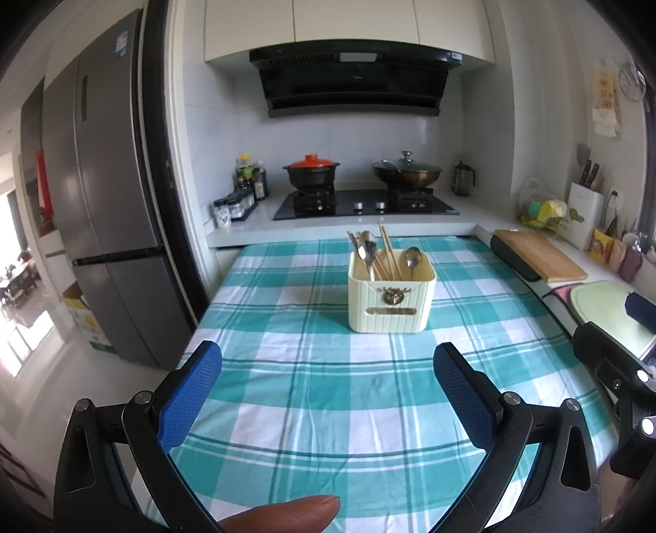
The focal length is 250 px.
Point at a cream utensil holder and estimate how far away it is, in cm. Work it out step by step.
Pixel: (379, 306)
Edge pixels: (348, 292), (433, 294)
Apparent size = √((433 - 348)² + (294 - 292)²) = 85 px
True size ≈ 15.8 cm
Distance from the camera = focal length · true size / apparent size = 250 · 15.8 / 85 = 46.5 cm
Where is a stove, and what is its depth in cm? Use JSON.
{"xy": [315, 202], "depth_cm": 106.3}
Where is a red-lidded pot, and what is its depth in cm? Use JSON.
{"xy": [310, 173], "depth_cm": 99.6}
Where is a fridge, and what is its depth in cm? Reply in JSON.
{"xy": [119, 222], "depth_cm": 77.8}
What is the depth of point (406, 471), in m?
0.25
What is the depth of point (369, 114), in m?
1.15
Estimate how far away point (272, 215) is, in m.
1.02
